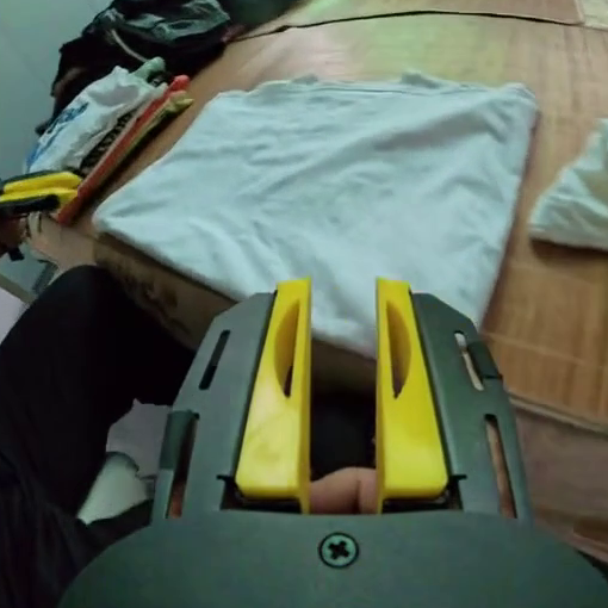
1. Work out how far the spot at [599, 427] is from the camera's viewpoint.
(A) 0.405 metres
(B) 0.156 metres
(C) 0.252 metres
(D) 0.097 metres
B
2. Need to know the nearer one: the spot at [546, 177] or the spot at [500, 334].
(A) the spot at [500, 334]
(B) the spot at [546, 177]
A
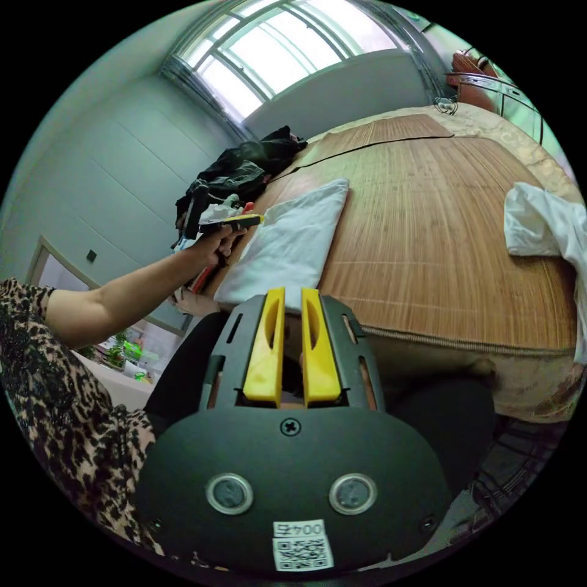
3. Work out how far the spot at [387, 262] is from the camera's viewpoint.
(A) 0.070 metres
(B) 0.236 metres
(C) 0.129 metres
B
4. Need to know the nearer one: the spot at [271, 162] or the spot at [309, 267].
(A) the spot at [271, 162]
(B) the spot at [309, 267]
B
